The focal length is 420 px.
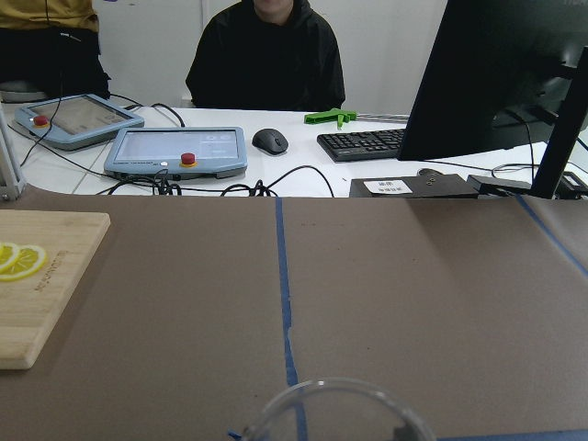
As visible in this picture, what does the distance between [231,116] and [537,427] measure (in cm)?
106.6

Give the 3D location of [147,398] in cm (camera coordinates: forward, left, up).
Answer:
(36.9, 12.8, -15.6)

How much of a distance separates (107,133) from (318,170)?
20.26 inches

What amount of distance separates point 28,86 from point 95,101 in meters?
0.403

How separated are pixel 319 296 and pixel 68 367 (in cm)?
26.0

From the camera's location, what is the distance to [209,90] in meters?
1.539

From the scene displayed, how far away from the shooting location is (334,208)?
0.652 m

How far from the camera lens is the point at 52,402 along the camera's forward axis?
0.360m

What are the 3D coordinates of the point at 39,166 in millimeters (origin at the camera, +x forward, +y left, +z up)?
(914, 550, 113)

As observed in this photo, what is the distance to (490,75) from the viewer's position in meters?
0.671

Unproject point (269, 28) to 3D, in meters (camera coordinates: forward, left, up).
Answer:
(1.439, 0.086, 0.644)

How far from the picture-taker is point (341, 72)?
5.212 feet

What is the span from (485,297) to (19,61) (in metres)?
1.571

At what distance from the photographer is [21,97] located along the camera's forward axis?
4.216 ft

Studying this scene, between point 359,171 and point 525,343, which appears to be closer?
point 525,343

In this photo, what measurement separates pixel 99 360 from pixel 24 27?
4.707 ft

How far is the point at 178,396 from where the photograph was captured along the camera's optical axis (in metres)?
0.372

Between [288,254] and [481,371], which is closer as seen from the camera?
[481,371]

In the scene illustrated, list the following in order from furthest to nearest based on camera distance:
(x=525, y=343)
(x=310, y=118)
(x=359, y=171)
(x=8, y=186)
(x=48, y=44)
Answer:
(x=48, y=44), (x=310, y=118), (x=359, y=171), (x=8, y=186), (x=525, y=343)

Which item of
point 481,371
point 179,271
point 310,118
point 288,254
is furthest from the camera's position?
point 310,118

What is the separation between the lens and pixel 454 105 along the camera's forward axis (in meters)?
0.682

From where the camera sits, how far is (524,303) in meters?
0.502

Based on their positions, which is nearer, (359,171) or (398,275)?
(398,275)
